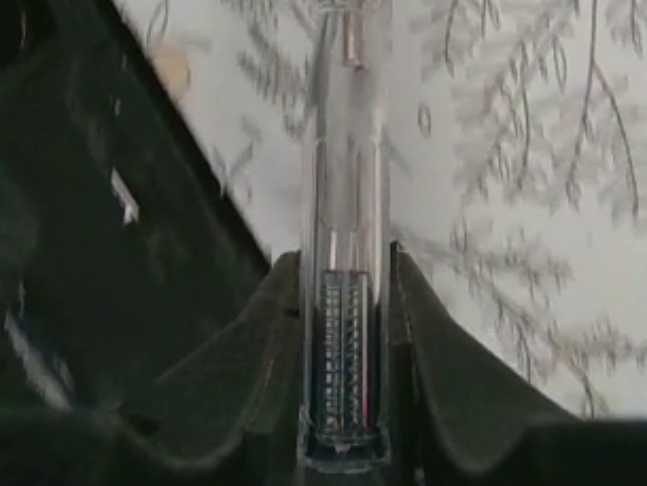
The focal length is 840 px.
Okay, point (427, 368) versus point (170, 3): which one's closer to the camera? Tell me briefly.
Answer:
Depth-wise, of point (427, 368) and point (170, 3), the nearer is point (427, 368).
If you measured straight from point (363, 281) to point (569, 387) with a ruler, what would you get? No need to be exact. Tell me briefly.
Answer:
Point (569, 387) lies at a distance from point (363, 281) of about 10 centimeters.
Which is farther out, point (569, 387) or point (486, 43)? Tell me briefly.
Answer:
Comparing point (486, 43) and point (569, 387), the more distant object is point (569, 387).
